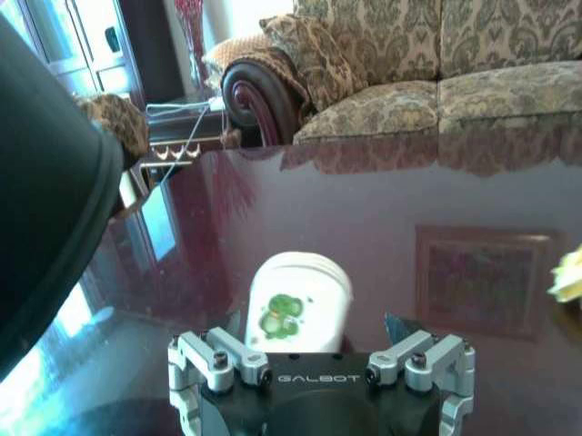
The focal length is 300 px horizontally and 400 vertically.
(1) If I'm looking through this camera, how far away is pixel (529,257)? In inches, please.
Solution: about 12.2 inches
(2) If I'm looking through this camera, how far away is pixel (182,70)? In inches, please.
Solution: about 95.9 inches
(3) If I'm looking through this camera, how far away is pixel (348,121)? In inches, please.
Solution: about 43.6 inches
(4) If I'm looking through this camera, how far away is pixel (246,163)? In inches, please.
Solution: about 29.2 inches
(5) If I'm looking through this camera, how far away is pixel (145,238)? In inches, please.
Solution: about 20.2 inches
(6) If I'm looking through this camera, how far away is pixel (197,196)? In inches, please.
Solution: about 24.7 inches
